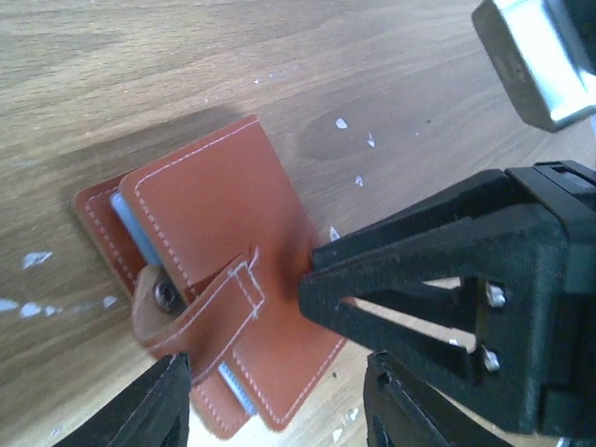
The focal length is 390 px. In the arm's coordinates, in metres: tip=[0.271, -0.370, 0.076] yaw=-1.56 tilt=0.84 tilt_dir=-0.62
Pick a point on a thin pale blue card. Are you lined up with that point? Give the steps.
Thin pale blue card: at (123, 215)
Where the gripper would land, going straight down: (221, 365)
Gap right in the picture ≈ -0.030 m
Gap up in the picture ≈ 0.046 m
Picture right, in the arm's axes = (cos(yaw), sin(yaw)) = (cos(-1.56), sin(-1.56)) = (0.011, -1.000)
Picture up, in the arm's axes = (-sin(yaw), cos(yaw)) = (1.000, 0.011)
Move = gap right × picture right + gap up × picture up = -0.030 × (0.011, -1.000) + 0.046 × (1.000, 0.011) = (0.046, 0.031) m
Target = tip + move = (0.271, -0.370) + (0.046, 0.031) = (0.317, -0.339) m
Distance to move = √(0.046² + 0.031²) = 0.055 m
Lined up (within 0.02 m)? 0.055 ≥ 0.02, so no
